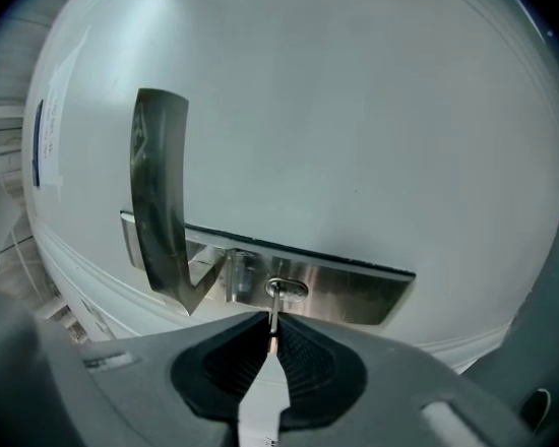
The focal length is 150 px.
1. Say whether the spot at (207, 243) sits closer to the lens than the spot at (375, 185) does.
No.
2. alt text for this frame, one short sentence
A gripper holds a key at the lock of a white door with a metal lever handle.
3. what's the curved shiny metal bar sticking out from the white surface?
a door handle
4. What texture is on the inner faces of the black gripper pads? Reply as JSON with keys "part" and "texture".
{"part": "black gripper pads", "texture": "ridged"}
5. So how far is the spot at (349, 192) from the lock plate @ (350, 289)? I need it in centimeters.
About 7.7cm.
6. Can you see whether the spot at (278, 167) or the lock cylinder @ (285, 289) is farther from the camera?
The lock cylinder @ (285, 289).
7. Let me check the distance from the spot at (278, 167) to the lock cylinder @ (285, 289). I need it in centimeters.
About 9.6cm.
